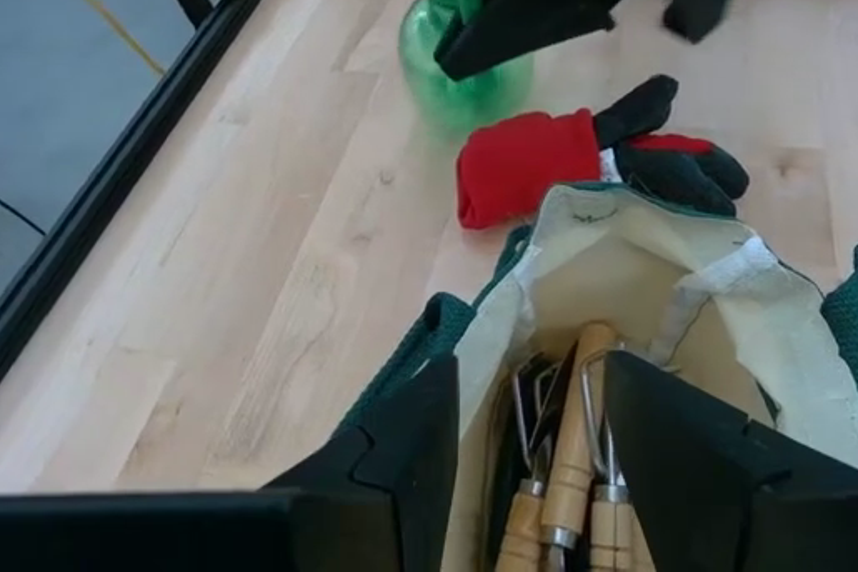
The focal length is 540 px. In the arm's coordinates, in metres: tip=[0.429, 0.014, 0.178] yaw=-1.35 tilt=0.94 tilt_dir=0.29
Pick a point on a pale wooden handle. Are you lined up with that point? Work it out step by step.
Pale wooden handle: at (612, 514)
Spot straight below the gripper: (534, 500)
Offset right in the image ≈ 0.029 m
Offset up in the image ≈ -0.007 m
Image right, in the arm's axes = (cos(yaw), sin(yaw)) = (cos(-1.35), sin(-1.35)) = (0.219, -0.976)
Image up, in the arm's axes = (-sin(yaw), cos(yaw)) = (0.976, 0.219)
Move = offset right × image right + offset up × image up = 0.029 × (0.219, -0.976) + (-0.007) × (0.976, 0.219) = (0.000, -0.030) m
New position = tip + move = (0.429, 0.014) + (0.000, -0.030) = (0.429, -0.016) m
Length of the move = √(0.000² + (-0.030)²) = 0.030 m
Lined up (within 0.02 m)? 0.030 ≥ 0.02, so no
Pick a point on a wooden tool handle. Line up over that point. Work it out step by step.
Wooden tool handle: at (570, 466)
Spot straight below the gripper: (534, 500)
Offset right in the image ≈ 0.015 m
Offset up in the image ≈ 0.010 m
Image right, in the arm's axes = (cos(yaw), sin(yaw)) = (cos(-1.35), sin(-1.35)) = (0.219, -0.976)
Image up, in the arm's axes = (-sin(yaw), cos(yaw)) = (0.976, 0.219)
Move = offset right × image right + offset up × image up = 0.015 × (0.219, -0.976) + 0.010 × (0.976, 0.219) = (0.013, -0.012) m
New position = tip + move = (0.429, 0.014) + (0.013, -0.012) = (0.442, 0.002) m
Length of the move = √(0.013² + (-0.012)²) = 0.018 m
Lined up before the move (within 0.02 m)? 0.018 < 0.02, so yes
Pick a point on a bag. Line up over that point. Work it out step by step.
Bag: at (818, 346)
Spot straight below the gripper: (534, 500)
Offset right in the image ≈ 0.083 m
Offset up in the image ≈ 0.023 m
Image right, in the arm's axes = (cos(yaw), sin(yaw)) = (cos(-1.35), sin(-1.35)) = (0.219, -0.976)
Image up, in the arm's axes = (-sin(yaw), cos(yaw)) = (0.976, 0.219)
Move = offset right × image right + offset up × image up = 0.083 × (0.219, -0.976) + 0.023 × (0.976, 0.219) = (0.041, -0.076) m
New position = tip + move = (0.429, 0.014) + (0.041, -0.076) = (0.470, -0.062) m
Length of the move = √(0.041² + (-0.076)²) = 0.086 m
Lined up before the move (within 0.02 m)? 0.086 ≥ 0.02, so no
